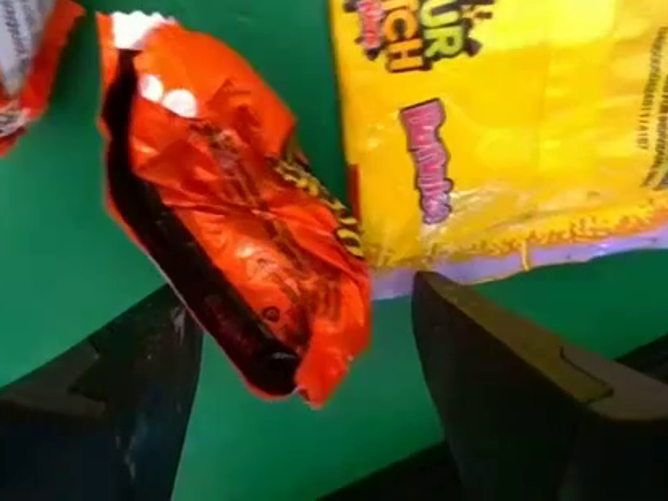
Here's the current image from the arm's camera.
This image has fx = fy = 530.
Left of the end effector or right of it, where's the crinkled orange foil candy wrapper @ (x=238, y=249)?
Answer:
It's left for the crinkled orange foil candy wrapper @ (x=238, y=249).
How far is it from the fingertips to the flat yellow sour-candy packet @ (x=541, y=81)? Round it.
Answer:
About 6 cm from the flat yellow sour-candy packet @ (x=541, y=81).
